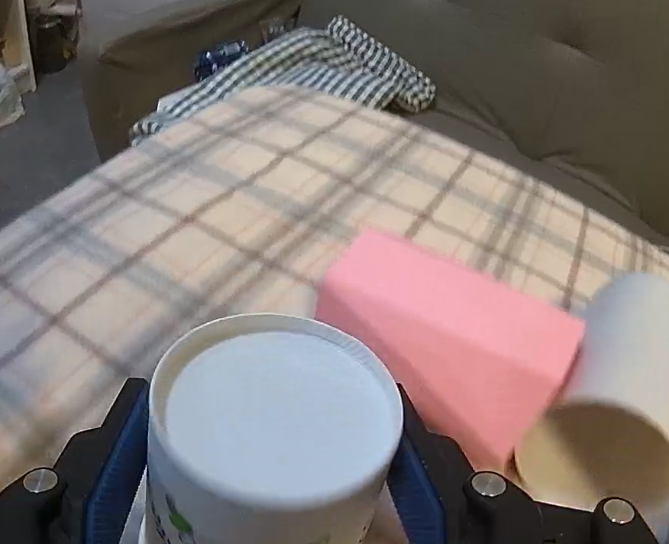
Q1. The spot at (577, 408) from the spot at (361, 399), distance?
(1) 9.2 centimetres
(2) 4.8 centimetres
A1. (1) 9.2 centimetres

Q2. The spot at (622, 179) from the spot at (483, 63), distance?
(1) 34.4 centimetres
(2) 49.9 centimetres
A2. (1) 34.4 centimetres

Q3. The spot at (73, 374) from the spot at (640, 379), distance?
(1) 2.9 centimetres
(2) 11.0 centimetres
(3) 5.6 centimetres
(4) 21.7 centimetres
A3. (4) 21.7 centimetres

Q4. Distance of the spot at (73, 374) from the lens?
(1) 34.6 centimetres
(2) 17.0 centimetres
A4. (2) 17.0 centimetres

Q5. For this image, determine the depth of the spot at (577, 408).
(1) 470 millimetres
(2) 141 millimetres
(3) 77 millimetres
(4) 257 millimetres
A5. (2) 141 millimetres

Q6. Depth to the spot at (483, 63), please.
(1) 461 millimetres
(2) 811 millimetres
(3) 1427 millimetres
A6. (2) 811 millimetres

